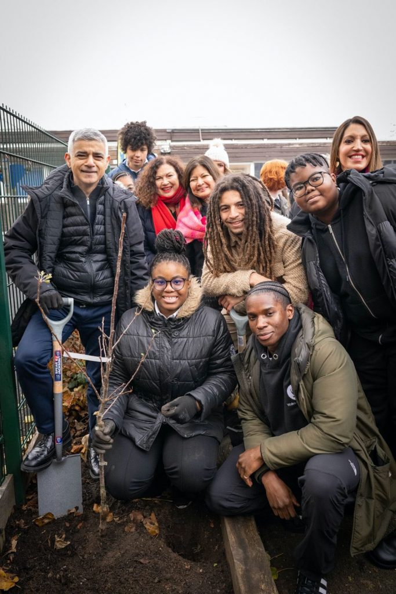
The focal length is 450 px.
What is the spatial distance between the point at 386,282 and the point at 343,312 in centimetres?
43

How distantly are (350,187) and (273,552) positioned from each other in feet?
7.56

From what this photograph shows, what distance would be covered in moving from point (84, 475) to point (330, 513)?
2.01m

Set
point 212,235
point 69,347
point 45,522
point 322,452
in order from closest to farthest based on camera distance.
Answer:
point 322,452 < point 45,522 < point 212,235 < point 69,347

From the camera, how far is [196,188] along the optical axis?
4.21m

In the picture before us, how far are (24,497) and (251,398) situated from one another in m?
1.79

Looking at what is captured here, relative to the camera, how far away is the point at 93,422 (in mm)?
3736

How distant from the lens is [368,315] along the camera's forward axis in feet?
9.27

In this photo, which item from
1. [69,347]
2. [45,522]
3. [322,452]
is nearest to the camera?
[322,452]

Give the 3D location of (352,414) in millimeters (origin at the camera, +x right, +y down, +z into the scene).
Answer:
(841, 637, 2463)

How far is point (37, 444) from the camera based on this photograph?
320 cm

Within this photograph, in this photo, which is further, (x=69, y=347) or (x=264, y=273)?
(x=69, y=347)

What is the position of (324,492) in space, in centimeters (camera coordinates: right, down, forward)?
(66, 102, 236)

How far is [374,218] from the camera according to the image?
260cm

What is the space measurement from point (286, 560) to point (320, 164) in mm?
2457

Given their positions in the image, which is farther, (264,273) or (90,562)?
(264,273)

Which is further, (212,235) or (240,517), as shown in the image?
(212,235)

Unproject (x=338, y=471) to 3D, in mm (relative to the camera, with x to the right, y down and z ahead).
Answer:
(750, 931, 2416)

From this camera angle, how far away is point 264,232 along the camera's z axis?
341 centimetres

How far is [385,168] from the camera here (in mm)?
2756

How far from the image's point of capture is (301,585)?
7.98 feet

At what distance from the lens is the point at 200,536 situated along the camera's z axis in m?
2.95

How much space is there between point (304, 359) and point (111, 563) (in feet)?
5.23
